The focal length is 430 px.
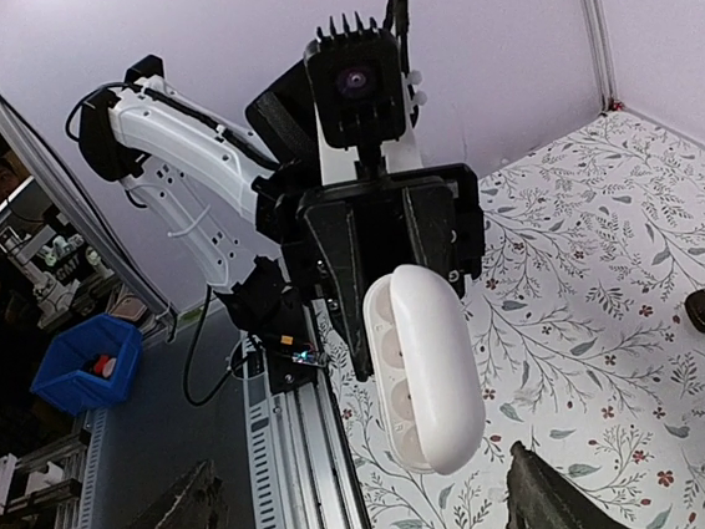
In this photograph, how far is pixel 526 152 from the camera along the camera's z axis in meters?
0.80

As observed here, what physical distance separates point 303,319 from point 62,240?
0.90 m

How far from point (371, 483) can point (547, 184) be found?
1.709ft

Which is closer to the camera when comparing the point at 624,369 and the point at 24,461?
the point at 624,369

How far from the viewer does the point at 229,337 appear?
69.6 centimetres

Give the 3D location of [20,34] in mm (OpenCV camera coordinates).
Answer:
(-520, -358, 453)

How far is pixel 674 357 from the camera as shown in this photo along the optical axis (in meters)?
0.35

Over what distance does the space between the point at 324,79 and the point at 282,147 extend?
121 millimetres

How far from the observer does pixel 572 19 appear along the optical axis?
650 millimetres

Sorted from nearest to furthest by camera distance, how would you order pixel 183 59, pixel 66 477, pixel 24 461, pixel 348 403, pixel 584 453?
pixel 584 453 < pixel 348 403 < pixel 183 59 < pixel 66 477 < pixel 24 461

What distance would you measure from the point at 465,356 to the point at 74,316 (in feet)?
4.42

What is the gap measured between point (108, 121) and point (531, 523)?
1.413 feet

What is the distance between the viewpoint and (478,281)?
0.56 m

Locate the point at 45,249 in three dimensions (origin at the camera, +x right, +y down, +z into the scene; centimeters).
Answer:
(-92.8, -4.4, 105.4)

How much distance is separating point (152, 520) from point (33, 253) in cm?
91.1

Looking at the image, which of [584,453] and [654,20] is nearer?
[584,453]

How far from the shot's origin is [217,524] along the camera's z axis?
0.09 meters

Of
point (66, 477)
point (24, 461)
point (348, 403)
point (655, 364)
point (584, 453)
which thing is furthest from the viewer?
point (24, 461)

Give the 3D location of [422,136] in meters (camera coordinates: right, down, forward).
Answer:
(0.126, -0.230, 0.733)

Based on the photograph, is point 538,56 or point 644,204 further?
point 538,56

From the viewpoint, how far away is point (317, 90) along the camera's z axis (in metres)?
0.15

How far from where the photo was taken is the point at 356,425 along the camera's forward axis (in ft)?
1.57

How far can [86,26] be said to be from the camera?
48.6cm
